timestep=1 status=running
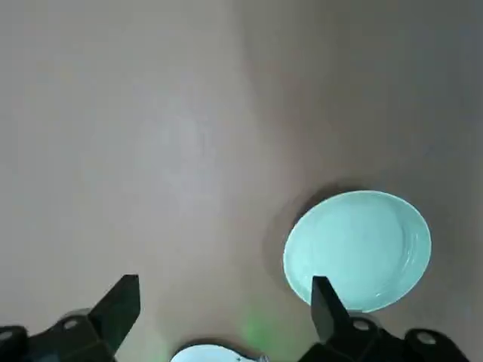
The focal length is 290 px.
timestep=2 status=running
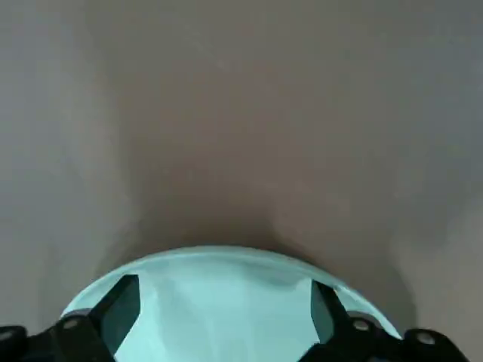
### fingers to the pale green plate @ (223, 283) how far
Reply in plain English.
Distance from the fingertips to the pale green plate @ (223, 283): 0.2 inches.

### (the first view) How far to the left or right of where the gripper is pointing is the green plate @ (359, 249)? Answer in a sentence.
In the left-right direction, the green plate @ (359, 249) is displaced from the claw by 6.6 inches right.

